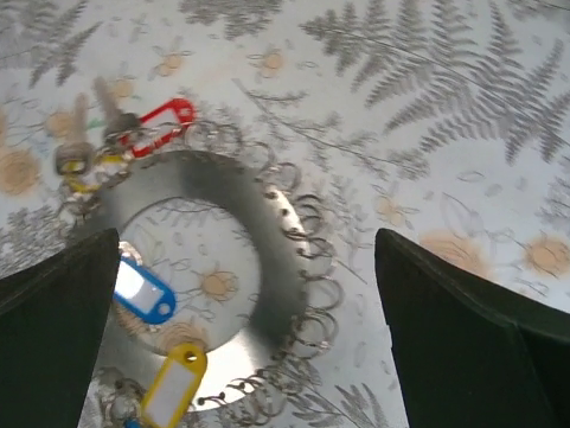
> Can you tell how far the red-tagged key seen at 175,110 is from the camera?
27.9 centimeters
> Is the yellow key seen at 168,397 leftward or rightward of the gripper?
Left
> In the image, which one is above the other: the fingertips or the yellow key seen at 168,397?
The fingertips
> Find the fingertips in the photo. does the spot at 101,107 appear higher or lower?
Higher
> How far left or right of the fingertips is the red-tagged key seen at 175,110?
4.3 centimeters left
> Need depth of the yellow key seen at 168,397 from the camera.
24.6 centimeters
